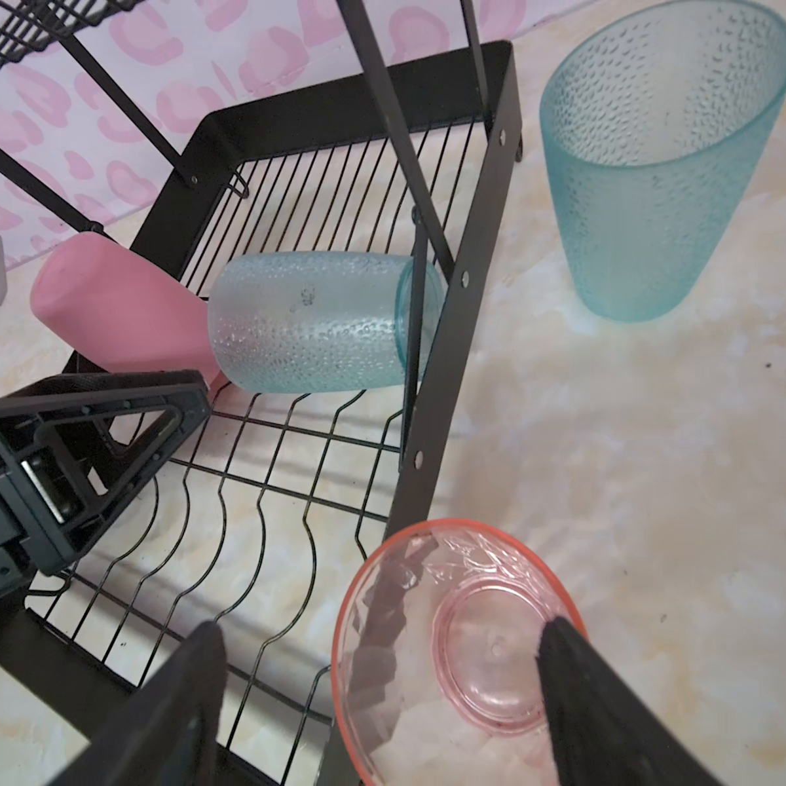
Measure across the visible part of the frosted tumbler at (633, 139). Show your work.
Actual span ≈ 8.1 cm
Edges: (541, 100), (745, 188)
Span in the image = √((745 - 541)² + (188 - 100)²) = 222 px
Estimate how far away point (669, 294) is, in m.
0.216
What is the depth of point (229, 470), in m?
0.309
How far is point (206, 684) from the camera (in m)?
0.084
